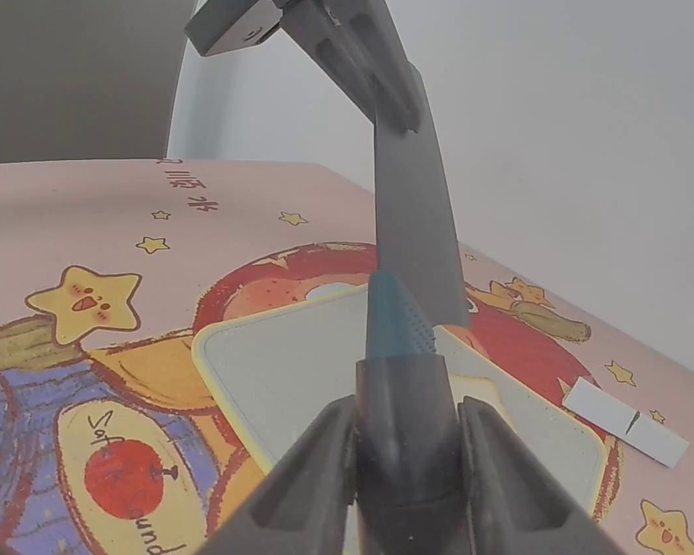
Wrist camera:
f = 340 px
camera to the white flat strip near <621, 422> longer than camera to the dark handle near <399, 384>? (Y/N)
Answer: Y
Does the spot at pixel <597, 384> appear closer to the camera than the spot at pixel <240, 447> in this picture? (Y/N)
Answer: N
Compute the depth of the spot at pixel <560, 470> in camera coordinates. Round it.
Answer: ~0.19 metres
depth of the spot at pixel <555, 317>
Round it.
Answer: ~0.38 metres
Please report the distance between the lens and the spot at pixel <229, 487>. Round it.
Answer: ~0.15 metres
